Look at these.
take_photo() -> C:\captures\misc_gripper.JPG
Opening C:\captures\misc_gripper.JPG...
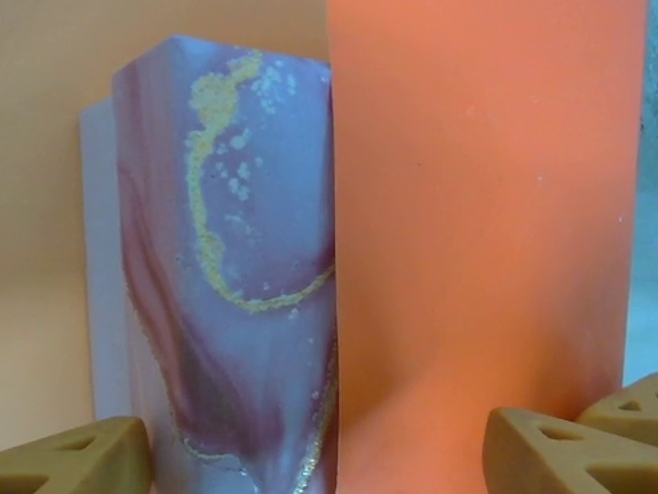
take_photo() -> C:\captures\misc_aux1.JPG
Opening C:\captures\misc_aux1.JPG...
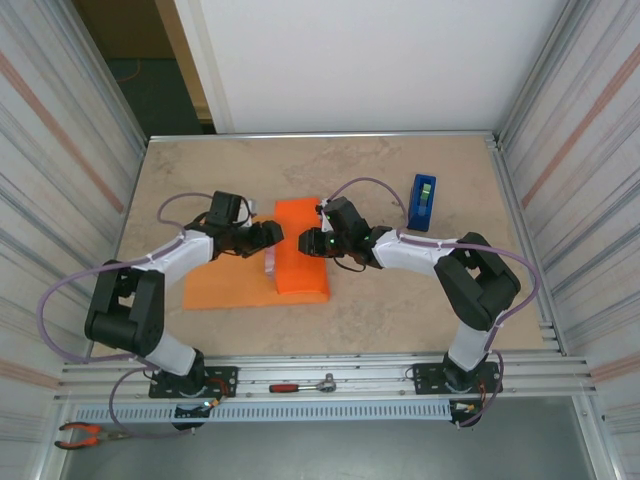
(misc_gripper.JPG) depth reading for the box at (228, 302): 3.3 in
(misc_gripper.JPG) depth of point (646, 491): 2.9 in
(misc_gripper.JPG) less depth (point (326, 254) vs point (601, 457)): point (601, 457)
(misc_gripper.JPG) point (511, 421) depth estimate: 3.4 in
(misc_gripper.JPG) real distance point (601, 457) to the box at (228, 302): 2.3 in
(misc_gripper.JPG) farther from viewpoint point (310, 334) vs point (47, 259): point (47, 259)
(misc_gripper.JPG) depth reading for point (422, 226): 4.4 in
